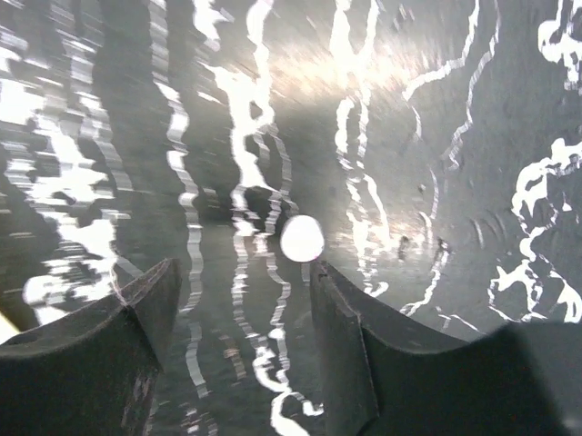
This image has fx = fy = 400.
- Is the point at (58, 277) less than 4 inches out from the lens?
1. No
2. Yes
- 1. No
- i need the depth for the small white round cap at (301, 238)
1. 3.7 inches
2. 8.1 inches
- 2. 8.1 inches
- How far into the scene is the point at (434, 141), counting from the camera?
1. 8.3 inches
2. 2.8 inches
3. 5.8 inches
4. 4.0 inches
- 1. 8.3 inches
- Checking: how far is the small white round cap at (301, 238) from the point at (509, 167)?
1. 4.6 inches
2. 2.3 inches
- 1. 4.6 inches
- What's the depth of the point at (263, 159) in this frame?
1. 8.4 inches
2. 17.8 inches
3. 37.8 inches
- 1. 8.4 inches
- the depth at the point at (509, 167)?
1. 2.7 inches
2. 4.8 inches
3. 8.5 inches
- 3. 8.5 inches
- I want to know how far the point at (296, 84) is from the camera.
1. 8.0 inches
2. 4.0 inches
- 1. 8.0 inches
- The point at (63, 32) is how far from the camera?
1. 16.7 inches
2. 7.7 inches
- 2. 7.7 inches
